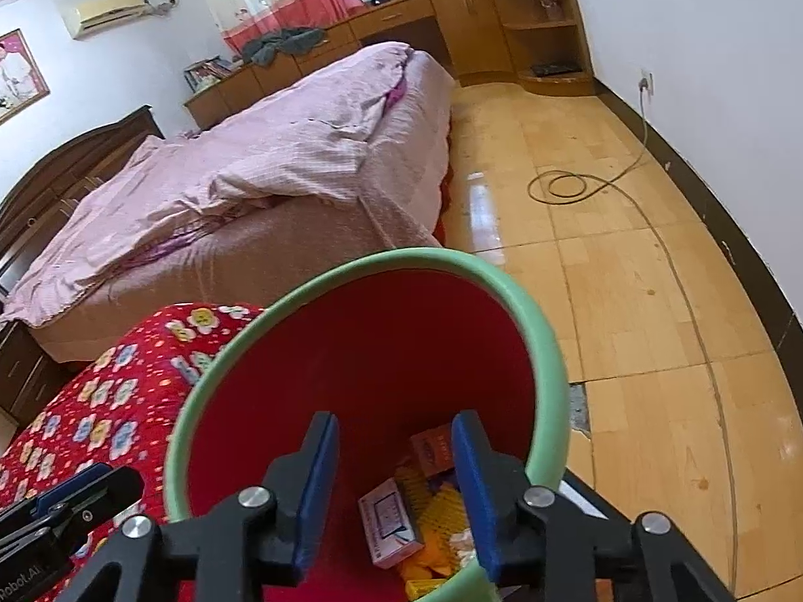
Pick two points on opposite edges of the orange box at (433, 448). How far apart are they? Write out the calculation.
True span ≈ 4.7 cm
Endpoints: (428, 429), (442, 474)
Span in the image = √((442 - 428)² + (474 - 429)²) = 47 px
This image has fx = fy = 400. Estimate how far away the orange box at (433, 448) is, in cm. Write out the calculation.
Depth = focal length · true span / span in the image = 400 · 4.7 / 47 = 40.0 cm
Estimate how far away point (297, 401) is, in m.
0.322
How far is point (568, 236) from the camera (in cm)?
109.8
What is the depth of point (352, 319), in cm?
30.7
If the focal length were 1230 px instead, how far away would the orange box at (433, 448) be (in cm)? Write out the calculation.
Depth = focal length · true span / span in the image = 1230 · 4.7 / 47 = 123.0 cm
